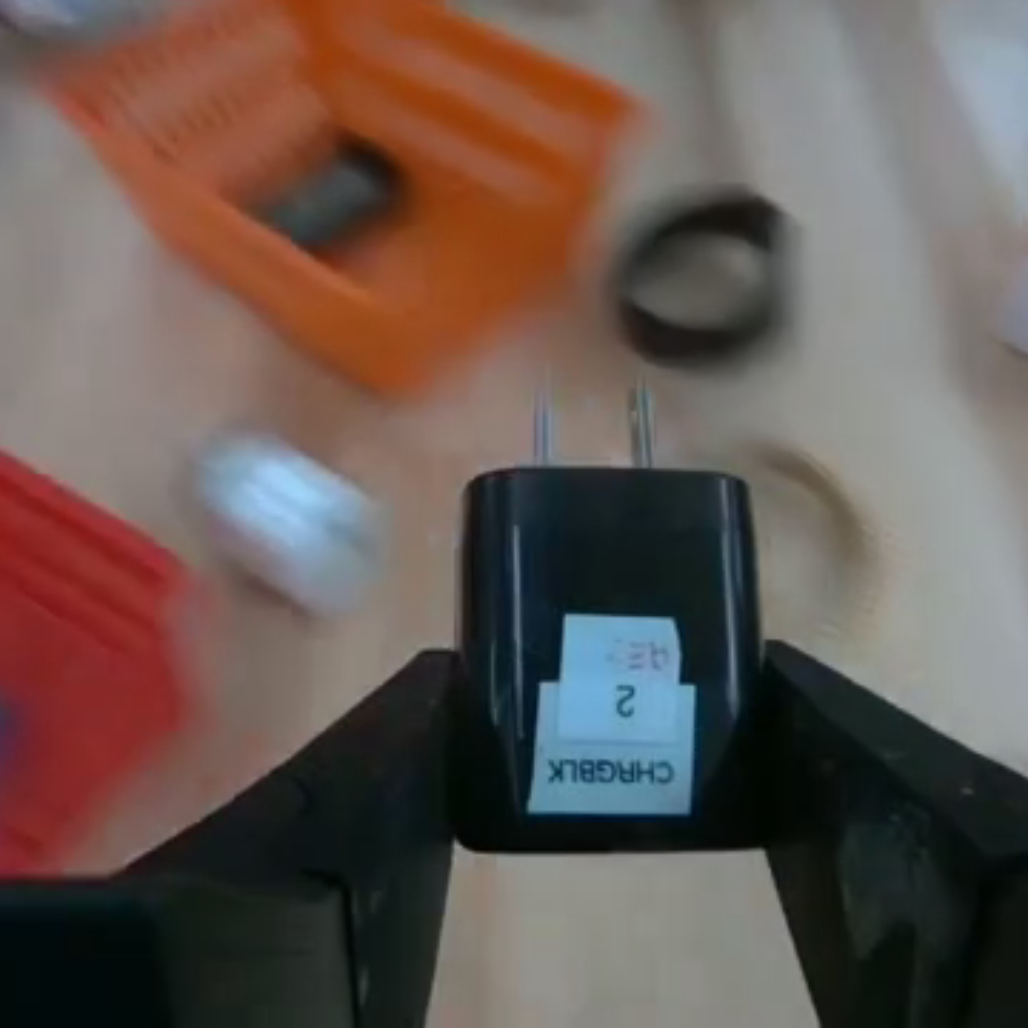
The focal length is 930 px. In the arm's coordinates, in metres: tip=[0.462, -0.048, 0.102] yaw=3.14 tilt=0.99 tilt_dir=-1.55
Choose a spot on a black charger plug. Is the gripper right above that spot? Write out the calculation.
Black charger plug: pixel (612, 643)
Where the gripper would land: (611, 683)
Offset right in the image ≈ -0.001 m
Offset up in the image ≈ -0.005 m (measured parallel to the ground, though from here the point appears above the landing spot)
Image right, in the arm's axes = (cos(yaw), sin(yaw)) = (cos(3.14), sin(3.14)) = (-1.000, 0.002)
Image up, in the arm's axes = (-sin(yaw), cos(yaw)) = (-0.002, -1.000)
Move = offset right × image right + offset up × image up = -0.001 × (-1.000, 0.002) + (-0.005) × (-0.002, -1.000) = (0.001, 0.005) m
Goal = tip + move = (0.462, -0.048) + (0.001, 0.005) = (0.463, -0.043) m
Length of the move = √(0.001² + 0.005²) = 0.005 m
Lined up (within 0.02 m)? 0.005 < 0.02, so yes
